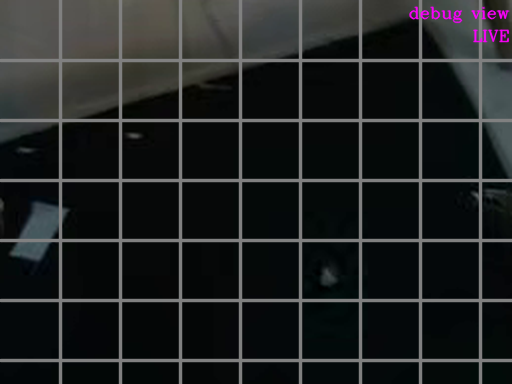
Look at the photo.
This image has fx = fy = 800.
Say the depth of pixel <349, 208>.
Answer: That's 98.5cm.
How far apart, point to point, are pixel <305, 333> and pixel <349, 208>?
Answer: That's roughly 16.4cm.
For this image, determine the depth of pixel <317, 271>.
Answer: Its depth is about 94.5cm.
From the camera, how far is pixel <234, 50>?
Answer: It's roughly 119.3cm from the lens.
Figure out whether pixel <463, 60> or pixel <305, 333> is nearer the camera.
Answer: Pixel <305, 333>, it seems.
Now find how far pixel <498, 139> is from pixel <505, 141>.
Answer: Looks like 0.7cm.
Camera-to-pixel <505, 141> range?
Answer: That's 99.8cm.
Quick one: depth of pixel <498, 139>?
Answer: Depth: 100.1cm.
